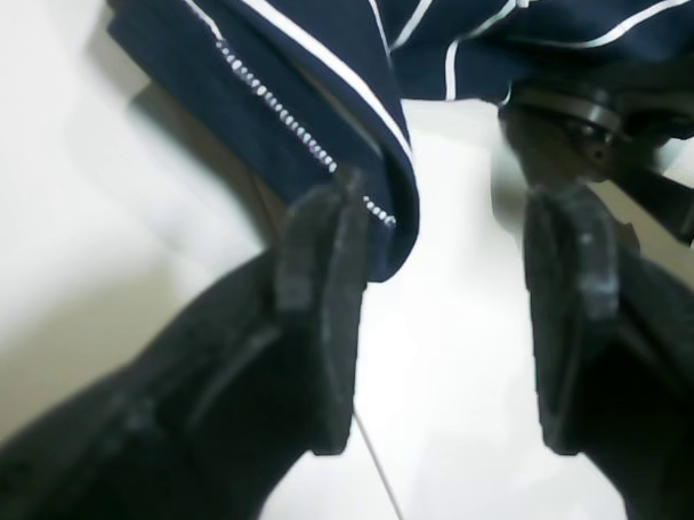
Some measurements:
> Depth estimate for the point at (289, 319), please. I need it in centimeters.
8.1 cm.
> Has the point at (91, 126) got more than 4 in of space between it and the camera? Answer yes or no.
Yes.
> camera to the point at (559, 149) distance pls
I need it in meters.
0.237 m.
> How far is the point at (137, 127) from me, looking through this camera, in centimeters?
19.8 cm.
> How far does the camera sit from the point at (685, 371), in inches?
2.5 in.
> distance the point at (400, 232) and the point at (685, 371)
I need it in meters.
0.137 m.
